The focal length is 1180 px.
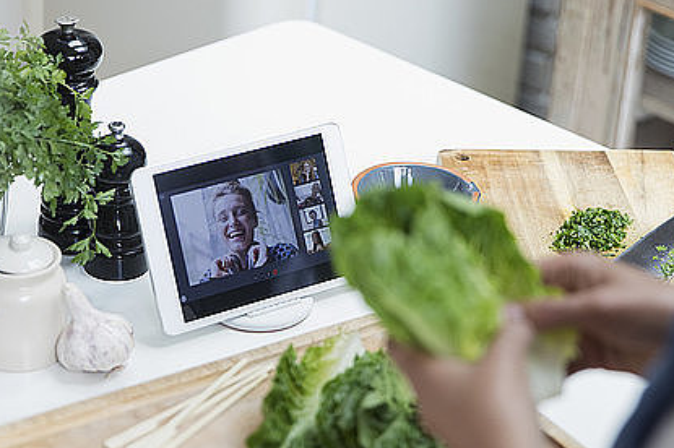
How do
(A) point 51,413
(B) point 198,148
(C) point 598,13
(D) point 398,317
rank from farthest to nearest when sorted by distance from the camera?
(C) point 598,13 > (B) point 198,148 > (A) point 51,413 > (D) point 398,317

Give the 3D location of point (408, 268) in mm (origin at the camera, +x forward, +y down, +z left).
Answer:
(819, 31, -49)

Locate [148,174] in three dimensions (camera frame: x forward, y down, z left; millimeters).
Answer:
(1255, -53, 200)

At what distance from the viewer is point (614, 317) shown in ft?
2.93

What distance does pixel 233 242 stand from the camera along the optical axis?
1307 millimetres

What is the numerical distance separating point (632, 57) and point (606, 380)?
173 centimetres

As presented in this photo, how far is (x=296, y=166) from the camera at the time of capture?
1349 millimetres

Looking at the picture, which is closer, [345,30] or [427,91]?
[427,91]

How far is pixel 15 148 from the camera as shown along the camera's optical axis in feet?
4.01

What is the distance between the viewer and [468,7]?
326 cm

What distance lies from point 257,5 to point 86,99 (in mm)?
1547

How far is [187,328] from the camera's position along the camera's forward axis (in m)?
1.30

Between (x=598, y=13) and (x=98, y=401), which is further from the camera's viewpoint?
(x=598, y=13)

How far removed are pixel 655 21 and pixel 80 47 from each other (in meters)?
1.85

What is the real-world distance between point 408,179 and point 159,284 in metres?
0.49

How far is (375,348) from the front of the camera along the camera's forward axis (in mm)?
1311

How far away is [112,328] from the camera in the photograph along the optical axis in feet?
4.10

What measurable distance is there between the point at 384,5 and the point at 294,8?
267 mm

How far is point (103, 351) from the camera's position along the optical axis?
1.24 metres

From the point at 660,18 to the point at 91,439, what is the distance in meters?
2.09

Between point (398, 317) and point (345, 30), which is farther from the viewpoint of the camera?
point (345, 30)

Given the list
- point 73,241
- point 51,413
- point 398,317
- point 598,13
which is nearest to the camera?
point 398,317

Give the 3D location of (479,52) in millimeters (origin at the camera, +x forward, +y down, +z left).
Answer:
(3357, -480, -400)
